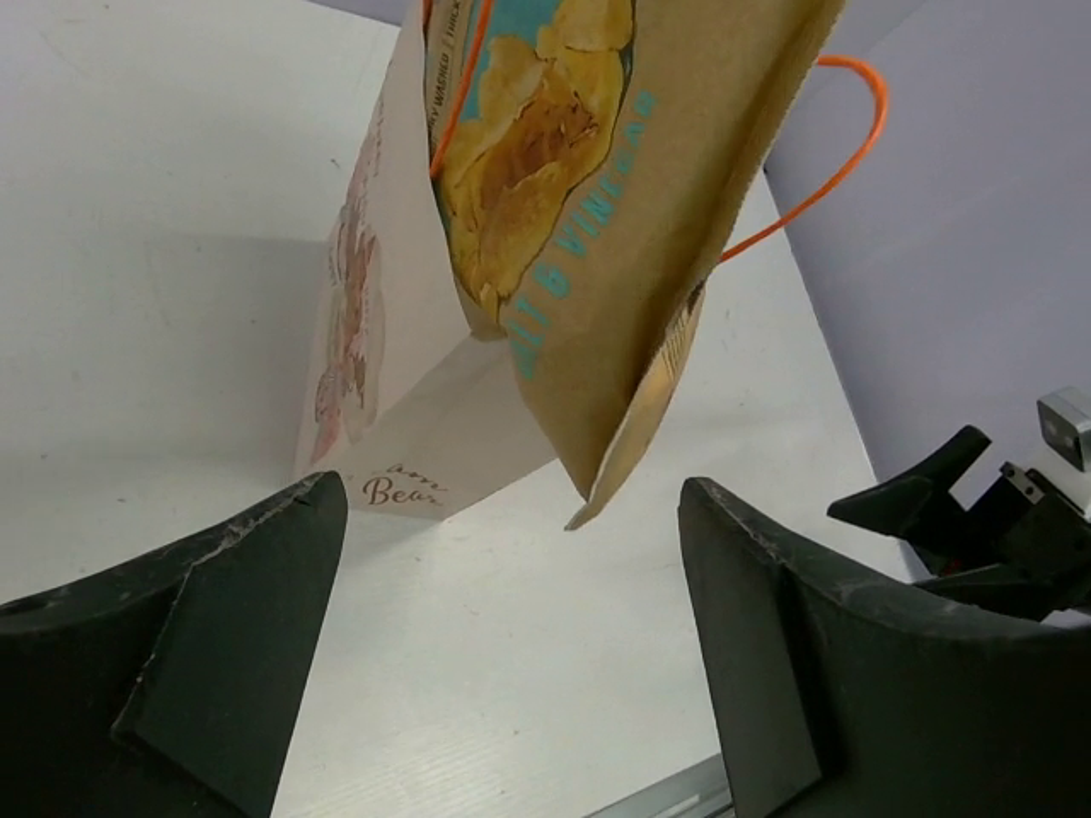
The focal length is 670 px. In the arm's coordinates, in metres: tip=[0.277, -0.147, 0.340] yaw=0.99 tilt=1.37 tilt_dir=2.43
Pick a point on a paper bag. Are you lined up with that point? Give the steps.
Paper bag: at (418, 416)
Spot straight below the gripper: (244, 641)
Error right in the picture: about 0.026 m
Error up in the picture: about 0.077 m
Picture right, in the arm's axes = (cos(yaw), sin(yaw)) = (cos(0.99), sin(0.99)) = (0.549, 0.836)
Picture up, in the arm's axes = (-sin(yaw), cos(yaw)) = (-0.836, 0.549)
Move = error right * picture right + error up * picture up = 0.026 * (0.549, 0.836) + 0.077 * (-0.836, 0.549) = (-0.050, 0.064) m
New position = tip + move = (0.277, -0.147) + (-0.050, 0.064) = (0.227, -0.083) m
Length of the move = sqrt((-0.050)^2 + 0.064^2) = 0.081 m
Lined up (within 0.02 m)? 0.081 >= 0.02, so no
